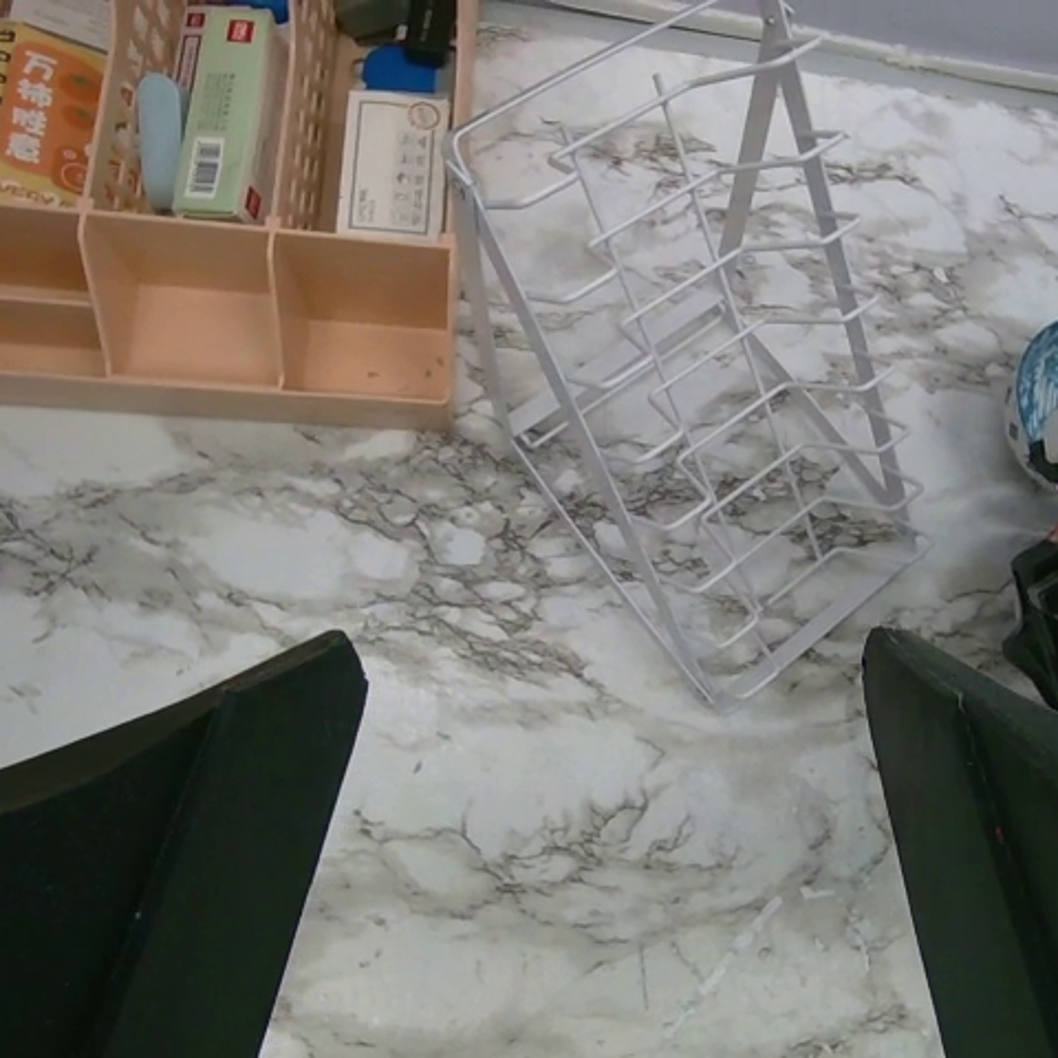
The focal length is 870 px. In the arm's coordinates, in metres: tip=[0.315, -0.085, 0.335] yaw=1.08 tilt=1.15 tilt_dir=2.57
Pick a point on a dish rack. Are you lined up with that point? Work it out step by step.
Dish rack: at (673, 384)
Spot straight below the gripper: (526, 734)
Offset right in the picture ≈ 0.079 m
Offset up in the picture ≈ 0.202 m
Picture right, in the arm's axes = (cos(yaw), sin(yaw)) = (cos(1.08), sin(1.08)) = (0.471, 0.882)
Picture up, in the arm's axes = (-sin(yaw), cos(yaw)) = (-0.882, 0.471)
Move = offset right × picture right + offset up × picture up = 0.079 × (0.471, 0.882) + 0.202 × (-0.882, 0.471) = (-0.141, 0.165) m
New position = tip + move = (0.315, -0.085) + (-0.141, 0.165) = (0.174, 0.080) m
Length of the move = √((-0.141)² + 0.165²) = 0.217 m
Lined up (within 0.02 m)? 0.217 ≥ 0.02, so no
